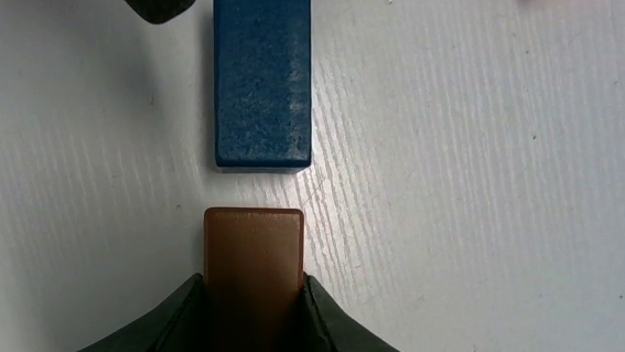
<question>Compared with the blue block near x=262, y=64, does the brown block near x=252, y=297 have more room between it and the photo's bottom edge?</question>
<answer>No.</answer>
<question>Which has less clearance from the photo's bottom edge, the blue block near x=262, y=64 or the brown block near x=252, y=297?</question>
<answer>The brown block.</answer>
